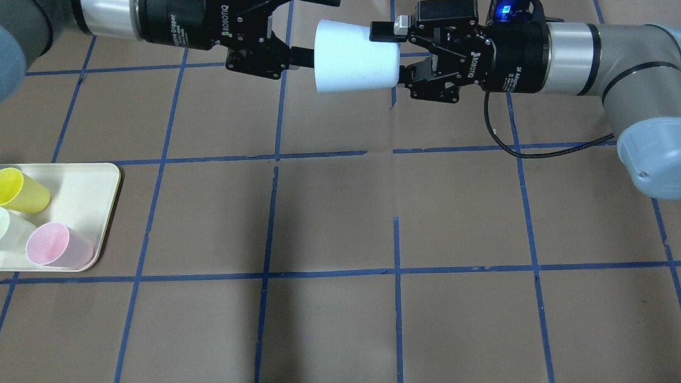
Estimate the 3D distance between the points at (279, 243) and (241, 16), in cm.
51.7
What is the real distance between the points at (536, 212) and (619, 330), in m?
0.234
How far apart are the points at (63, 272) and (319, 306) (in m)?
0.489
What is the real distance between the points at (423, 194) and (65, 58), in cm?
91.2
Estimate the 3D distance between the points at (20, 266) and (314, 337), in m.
0.579
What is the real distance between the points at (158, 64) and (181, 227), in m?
0.412
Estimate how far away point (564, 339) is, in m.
0.724
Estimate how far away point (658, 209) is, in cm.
80.5
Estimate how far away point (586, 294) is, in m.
0.749
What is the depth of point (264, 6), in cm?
39.4
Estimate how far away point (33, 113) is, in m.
0.979
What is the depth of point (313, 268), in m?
0.796
